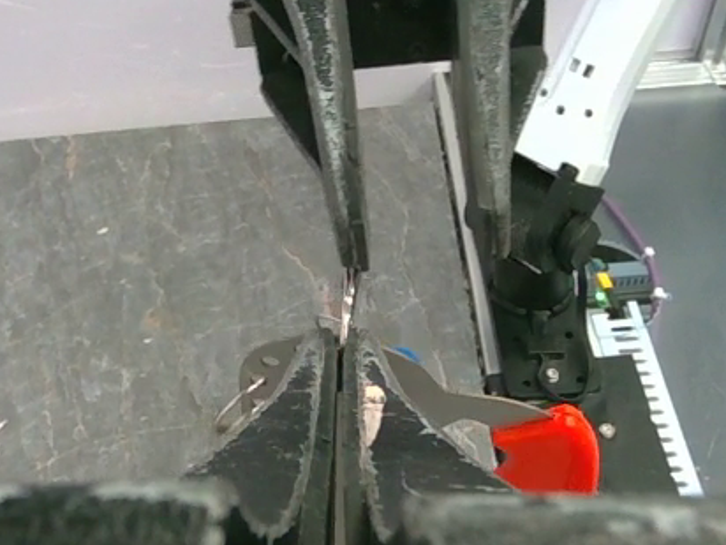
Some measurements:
Operator: Going by depth from the camera, is point (115,230) the nearer one relative to point (73,468)?
Robot: no
Operator: What's the z-distance of point (314,277) from the camera?
Robot: The distance between the lens and point (314,277) is 657 millimetres.
Operator: what depth is point (575,258) at
Robot: From the lens, point (575,258) is about 514 millimetres away.
Operator: Estimate, in the real 3D scene, the distance from point (180,209) to point (115,230).
Robot: The straight-line distance between point (180,209) and point (115,230) is 63 millimetres.
Operator: distance camera point (335,163)
Robot: In this image, the depth of point (335,163) is roughly 133 millimetres.
Operator: what depth is point (180,209) at
Robot: Point (180,209) has a depth from the camera of 723 millimetres.
Operator: Quick one: depth of point (661,230)?
Robot: From the lens, point (661,230) is about 663 millimetres away.
Operator: Could you tell me how far apart point (73,468) and point (335,163) really are?
Robot: The actual distance between point (73,468) and point (335,163) is close to 499 millimetres.
